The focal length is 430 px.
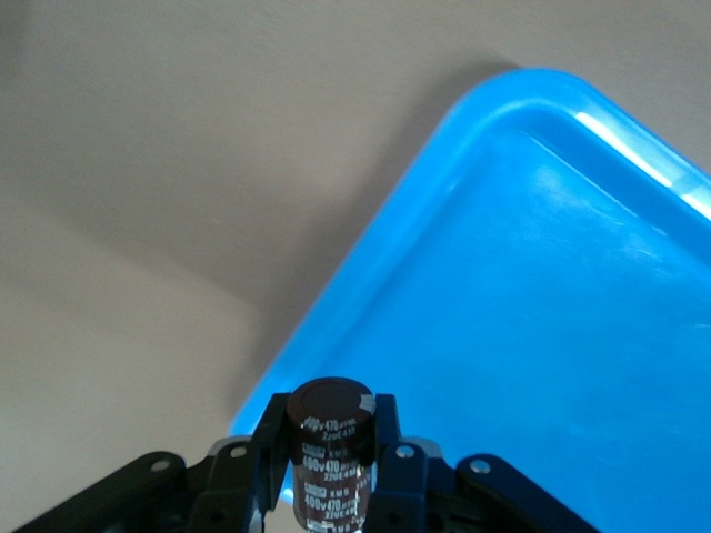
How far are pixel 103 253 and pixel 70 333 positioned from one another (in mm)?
65

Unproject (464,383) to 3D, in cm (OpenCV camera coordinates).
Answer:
(5.9, 6.2, 23.8)

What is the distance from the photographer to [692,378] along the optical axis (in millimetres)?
221

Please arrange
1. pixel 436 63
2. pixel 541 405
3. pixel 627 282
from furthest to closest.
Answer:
pixel 541 405, pixel 627 282, pixel 436 63

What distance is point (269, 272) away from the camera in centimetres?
23.3

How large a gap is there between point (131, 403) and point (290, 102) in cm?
21.9

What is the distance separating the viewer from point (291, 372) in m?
0.216

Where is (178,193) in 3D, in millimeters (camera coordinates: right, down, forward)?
(-94, -40, 222)

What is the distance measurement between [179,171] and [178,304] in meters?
0.077

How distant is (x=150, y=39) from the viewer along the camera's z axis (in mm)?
196

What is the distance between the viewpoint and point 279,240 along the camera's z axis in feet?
0.738

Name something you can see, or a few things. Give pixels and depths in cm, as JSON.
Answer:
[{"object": "electrolytic capacitor", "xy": [330, 445], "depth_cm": 13.1}]

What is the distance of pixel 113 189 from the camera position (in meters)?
0.226

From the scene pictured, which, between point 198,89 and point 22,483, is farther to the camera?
point 22,483

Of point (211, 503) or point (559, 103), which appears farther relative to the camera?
point (559, 103)

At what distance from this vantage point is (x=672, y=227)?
0.616ft

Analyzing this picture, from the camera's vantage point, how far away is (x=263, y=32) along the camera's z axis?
7.45 inches

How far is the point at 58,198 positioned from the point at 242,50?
0.132 m
